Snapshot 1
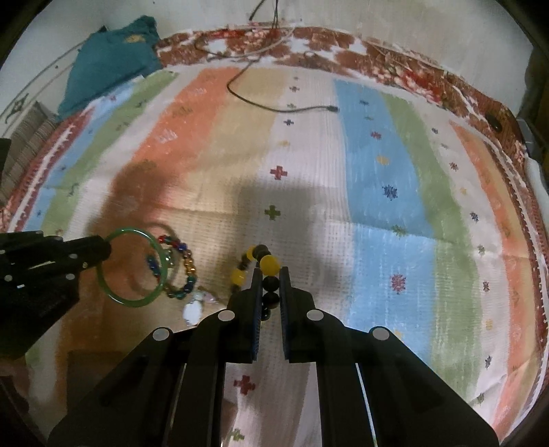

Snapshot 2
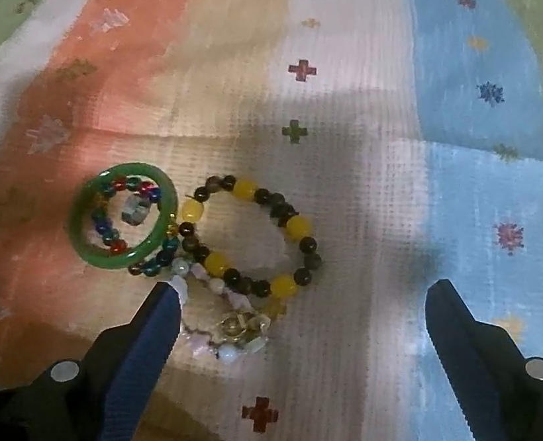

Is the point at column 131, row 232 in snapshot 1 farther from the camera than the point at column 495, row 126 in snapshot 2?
No.
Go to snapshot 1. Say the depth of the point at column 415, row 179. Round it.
Approx. 10 inches.
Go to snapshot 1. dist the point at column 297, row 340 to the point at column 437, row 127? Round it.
Approx. 21 inches.
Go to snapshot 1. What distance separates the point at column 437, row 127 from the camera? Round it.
Approx. 14 inches.
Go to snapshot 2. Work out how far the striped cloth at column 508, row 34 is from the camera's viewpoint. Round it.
Approx. 11 inches.
